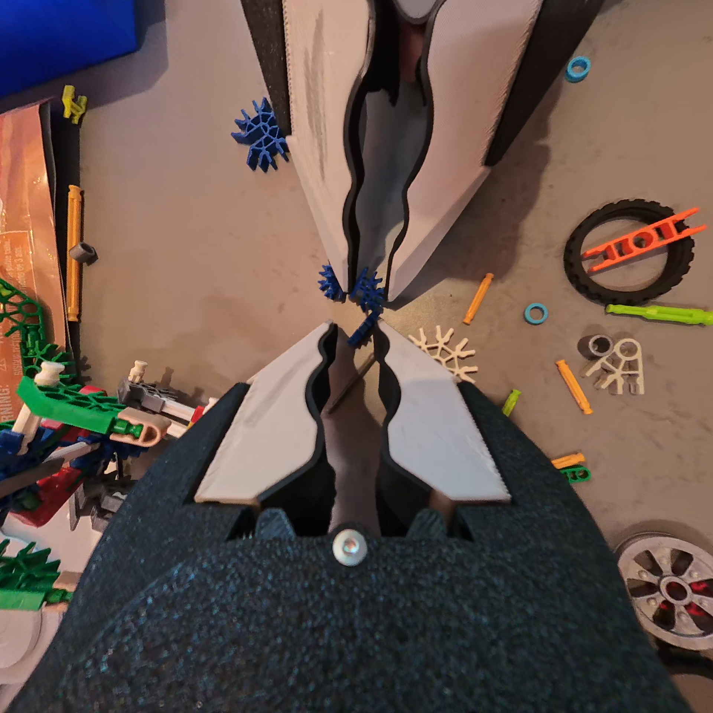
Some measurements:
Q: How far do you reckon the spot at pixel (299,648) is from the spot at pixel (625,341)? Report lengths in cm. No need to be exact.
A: 16 centimeters
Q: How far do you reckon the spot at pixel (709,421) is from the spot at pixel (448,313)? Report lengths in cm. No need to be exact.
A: 11 centimeters
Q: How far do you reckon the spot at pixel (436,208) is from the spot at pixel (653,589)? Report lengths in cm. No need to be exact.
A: 18 centimeters
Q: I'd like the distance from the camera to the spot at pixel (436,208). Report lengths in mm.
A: 105 millimeters
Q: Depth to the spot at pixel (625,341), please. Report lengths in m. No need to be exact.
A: 0.13 meters
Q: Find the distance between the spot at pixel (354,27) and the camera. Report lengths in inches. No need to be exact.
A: 3 inches
